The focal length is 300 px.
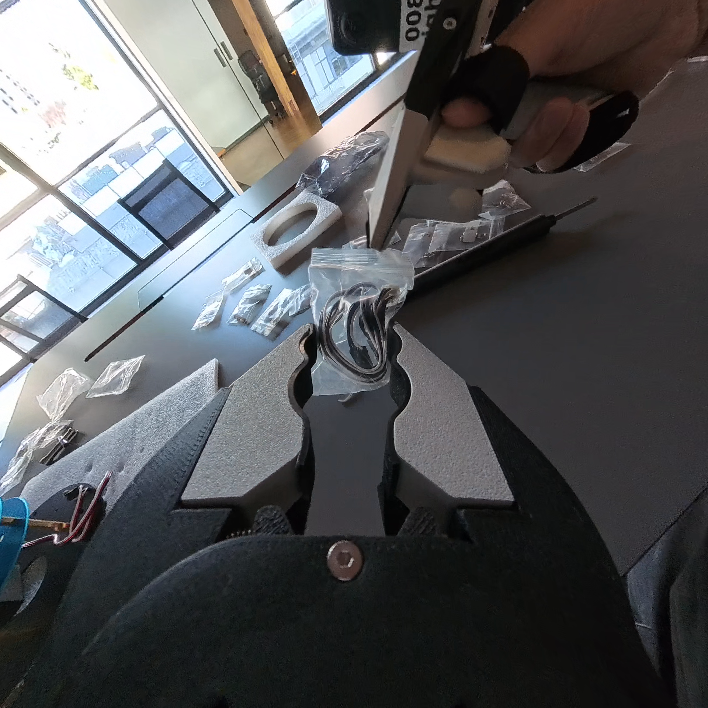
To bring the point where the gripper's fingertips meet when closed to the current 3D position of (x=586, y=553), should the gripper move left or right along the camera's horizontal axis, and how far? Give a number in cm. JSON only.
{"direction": "right", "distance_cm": 4.3}

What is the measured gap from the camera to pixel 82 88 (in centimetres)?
230.7

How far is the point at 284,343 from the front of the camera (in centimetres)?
11.6

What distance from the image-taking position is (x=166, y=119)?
2.651 metres

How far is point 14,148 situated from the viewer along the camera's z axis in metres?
2.272

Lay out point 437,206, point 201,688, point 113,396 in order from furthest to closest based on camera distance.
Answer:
point 113,396 → point 437,206 → point 201,688

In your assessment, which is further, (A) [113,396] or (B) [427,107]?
(A) [113,396]

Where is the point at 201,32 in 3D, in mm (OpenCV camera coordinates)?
(-1321, -2787, 2573)

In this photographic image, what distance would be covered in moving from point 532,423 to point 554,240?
0.152 m

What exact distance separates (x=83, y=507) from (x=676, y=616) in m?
0.405

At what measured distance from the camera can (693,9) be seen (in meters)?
0.134

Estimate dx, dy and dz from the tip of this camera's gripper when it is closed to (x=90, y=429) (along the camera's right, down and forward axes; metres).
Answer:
(-0.326, 0.108, 0.215)

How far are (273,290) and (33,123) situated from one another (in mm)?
3448

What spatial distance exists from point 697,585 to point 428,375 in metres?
0.137

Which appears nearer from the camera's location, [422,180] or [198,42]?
[422,180]

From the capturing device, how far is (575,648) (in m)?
0.041

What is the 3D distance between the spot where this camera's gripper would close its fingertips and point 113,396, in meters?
0.399

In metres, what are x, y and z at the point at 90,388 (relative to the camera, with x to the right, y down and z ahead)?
(-0.379, 0.049, 0.428)

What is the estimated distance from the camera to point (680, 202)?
0.669 feet

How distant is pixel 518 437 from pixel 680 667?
12.3 centimetres

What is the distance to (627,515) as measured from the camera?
13.3 cm

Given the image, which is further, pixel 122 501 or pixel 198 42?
pixel 198 42

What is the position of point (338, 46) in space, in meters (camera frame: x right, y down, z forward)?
(-0.011, -0.210, 0.203)

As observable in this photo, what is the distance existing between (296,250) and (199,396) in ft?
0.705

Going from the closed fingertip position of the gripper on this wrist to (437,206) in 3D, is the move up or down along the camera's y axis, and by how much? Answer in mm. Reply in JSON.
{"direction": "up", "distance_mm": 77}

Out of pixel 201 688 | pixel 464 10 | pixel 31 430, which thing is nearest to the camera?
pixel 201 688

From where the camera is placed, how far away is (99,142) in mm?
2497
